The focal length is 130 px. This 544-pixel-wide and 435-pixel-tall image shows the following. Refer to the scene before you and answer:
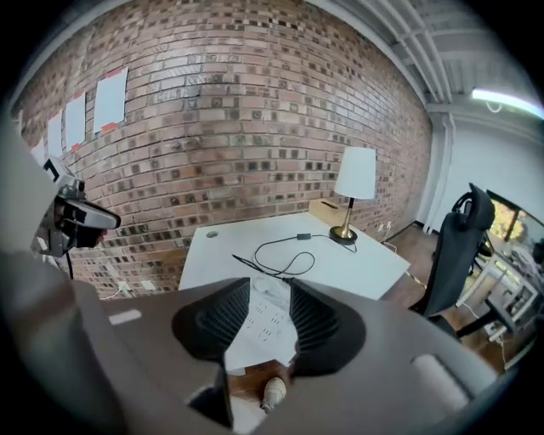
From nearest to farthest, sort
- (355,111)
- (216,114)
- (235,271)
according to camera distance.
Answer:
(235,271) → (216,114) → (355,111)

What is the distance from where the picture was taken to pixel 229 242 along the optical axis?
1.706ft

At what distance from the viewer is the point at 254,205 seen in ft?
2.250

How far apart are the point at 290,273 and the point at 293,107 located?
2.463 ft

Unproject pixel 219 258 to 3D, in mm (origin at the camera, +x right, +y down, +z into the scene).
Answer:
(-185, 154, 431)

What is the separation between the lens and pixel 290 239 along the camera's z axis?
542mm

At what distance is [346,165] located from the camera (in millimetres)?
413

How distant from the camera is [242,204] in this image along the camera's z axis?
0.660 m

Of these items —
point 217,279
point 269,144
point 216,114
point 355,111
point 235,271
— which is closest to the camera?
point 217,279

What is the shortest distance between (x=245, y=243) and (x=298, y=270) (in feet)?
0.797

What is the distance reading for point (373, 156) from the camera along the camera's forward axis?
0.359 metres

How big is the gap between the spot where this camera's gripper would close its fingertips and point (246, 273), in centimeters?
30.3

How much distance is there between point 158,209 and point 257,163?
54.8cm

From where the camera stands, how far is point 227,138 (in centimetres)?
50.9

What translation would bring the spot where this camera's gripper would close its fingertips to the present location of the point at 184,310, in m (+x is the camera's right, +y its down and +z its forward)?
(-0.036, -0.006, -0.059)

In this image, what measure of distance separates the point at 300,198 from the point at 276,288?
22.62 inches

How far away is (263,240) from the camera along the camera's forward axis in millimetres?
533

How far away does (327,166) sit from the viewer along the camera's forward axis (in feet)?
2.431

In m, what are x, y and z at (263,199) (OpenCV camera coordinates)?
(-0.045, -0.090, 0.688)

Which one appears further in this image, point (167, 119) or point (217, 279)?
point (167, 119)

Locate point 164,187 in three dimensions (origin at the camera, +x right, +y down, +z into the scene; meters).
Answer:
(-0.499, -0.134, 0.491)

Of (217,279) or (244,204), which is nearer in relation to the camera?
(217,279)

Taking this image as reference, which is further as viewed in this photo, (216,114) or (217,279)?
(216,114)

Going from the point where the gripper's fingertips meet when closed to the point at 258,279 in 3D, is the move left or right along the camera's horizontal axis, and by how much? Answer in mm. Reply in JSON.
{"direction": "left", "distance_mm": 26}

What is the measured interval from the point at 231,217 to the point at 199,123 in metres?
0.479

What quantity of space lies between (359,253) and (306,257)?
0.220 metres

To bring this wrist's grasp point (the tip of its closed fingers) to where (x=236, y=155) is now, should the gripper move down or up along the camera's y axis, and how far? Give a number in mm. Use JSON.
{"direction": "up", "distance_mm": 336}
